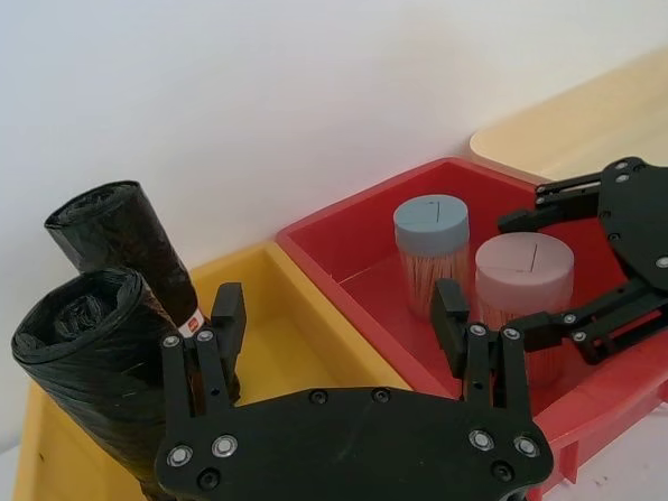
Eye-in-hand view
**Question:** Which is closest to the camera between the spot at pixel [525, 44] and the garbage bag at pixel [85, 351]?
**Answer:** The garbage bag at pixel [85, 351]

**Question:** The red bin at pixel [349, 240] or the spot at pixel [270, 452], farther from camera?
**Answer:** The red bin at pixel [349, 240]

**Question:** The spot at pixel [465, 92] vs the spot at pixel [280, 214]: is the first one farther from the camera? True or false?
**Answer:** True

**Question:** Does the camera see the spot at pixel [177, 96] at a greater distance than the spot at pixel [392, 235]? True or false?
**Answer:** False

